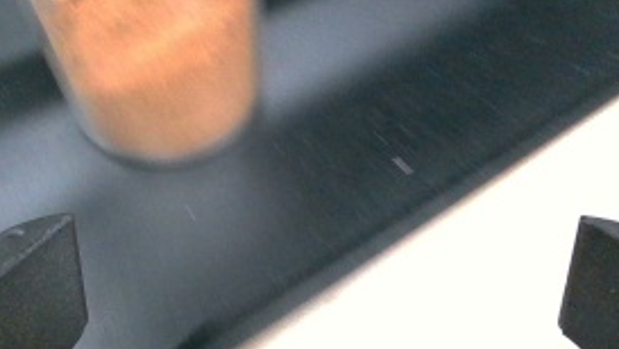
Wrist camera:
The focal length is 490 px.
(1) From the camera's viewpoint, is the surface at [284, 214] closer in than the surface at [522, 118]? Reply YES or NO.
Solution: YES.
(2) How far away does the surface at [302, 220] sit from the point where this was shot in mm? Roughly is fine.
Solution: 182
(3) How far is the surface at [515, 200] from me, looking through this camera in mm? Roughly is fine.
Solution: 202
